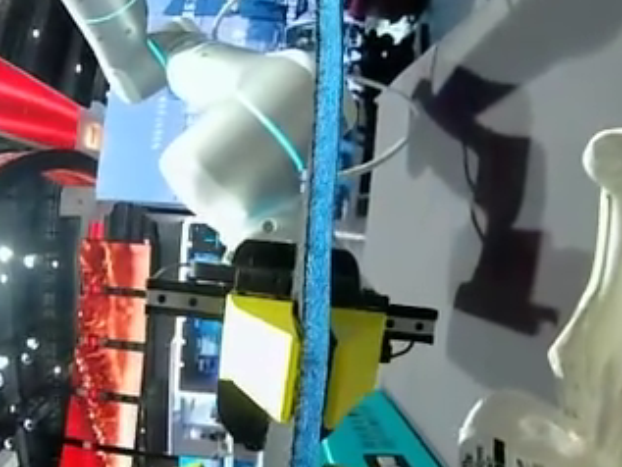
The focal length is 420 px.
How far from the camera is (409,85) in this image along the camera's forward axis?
2.492 ft

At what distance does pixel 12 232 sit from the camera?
5.008 m

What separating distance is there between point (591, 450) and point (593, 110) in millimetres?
270

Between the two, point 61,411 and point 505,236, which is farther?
point 61,411

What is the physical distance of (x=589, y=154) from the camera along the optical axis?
0.524 ft

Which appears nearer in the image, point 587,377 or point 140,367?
point 587,377

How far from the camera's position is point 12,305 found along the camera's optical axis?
5.043 meters

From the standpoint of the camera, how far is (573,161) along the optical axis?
0.314m

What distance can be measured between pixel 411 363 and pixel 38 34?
23.760 feet

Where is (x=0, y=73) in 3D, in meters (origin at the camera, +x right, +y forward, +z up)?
(-3.751, 3.891, 2.267)

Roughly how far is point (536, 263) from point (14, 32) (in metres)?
6.964

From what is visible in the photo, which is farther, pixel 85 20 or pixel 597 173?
pixel 85 20

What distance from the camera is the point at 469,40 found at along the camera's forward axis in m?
0.517

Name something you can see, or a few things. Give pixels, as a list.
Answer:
- insole (307,240)

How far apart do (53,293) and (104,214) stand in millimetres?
1633

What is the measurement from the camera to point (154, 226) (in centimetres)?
658.3

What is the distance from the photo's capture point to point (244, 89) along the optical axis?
34.3cm

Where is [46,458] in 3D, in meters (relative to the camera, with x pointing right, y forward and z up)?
(-4.743, 5.483, -3.791)
